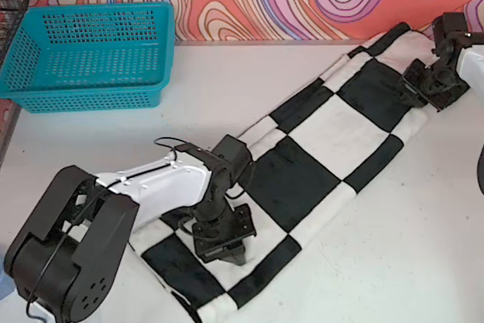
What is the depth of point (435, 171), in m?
1.009
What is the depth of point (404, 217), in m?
0.949
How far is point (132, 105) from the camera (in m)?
1.078
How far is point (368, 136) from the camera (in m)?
1.043
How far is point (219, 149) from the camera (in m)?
0.793
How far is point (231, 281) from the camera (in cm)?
85.7
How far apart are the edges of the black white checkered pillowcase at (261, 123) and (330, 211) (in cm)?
23.0
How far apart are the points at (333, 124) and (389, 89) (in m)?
0.154
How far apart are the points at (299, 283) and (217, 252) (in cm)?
16.7
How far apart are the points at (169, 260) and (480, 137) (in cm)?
66.2
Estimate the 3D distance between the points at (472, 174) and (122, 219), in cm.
74.9
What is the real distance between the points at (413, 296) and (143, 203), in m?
0.550
